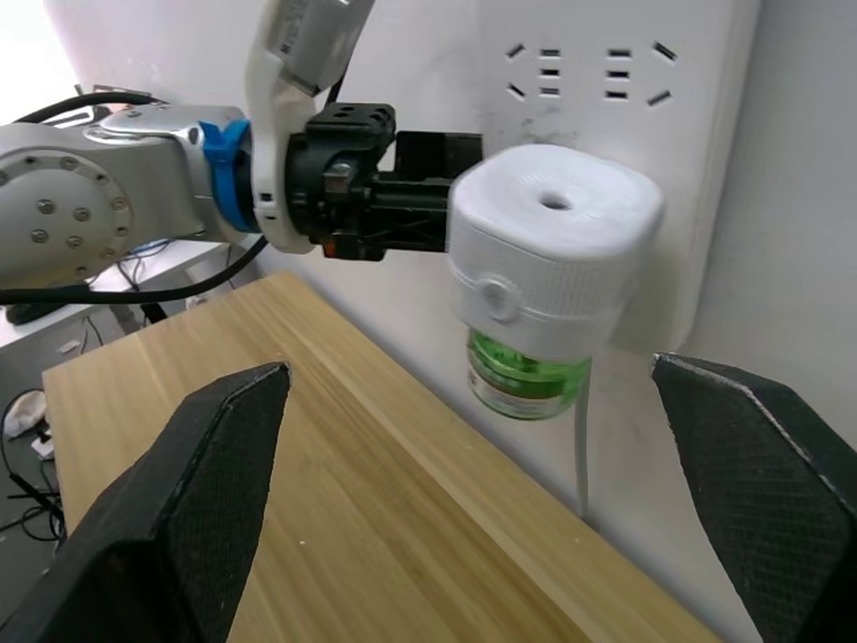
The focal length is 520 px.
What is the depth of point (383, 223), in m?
0.21
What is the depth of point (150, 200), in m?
0.22
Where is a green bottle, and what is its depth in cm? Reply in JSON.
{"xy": [518, 387], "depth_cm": 18.0}
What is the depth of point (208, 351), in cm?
57.3
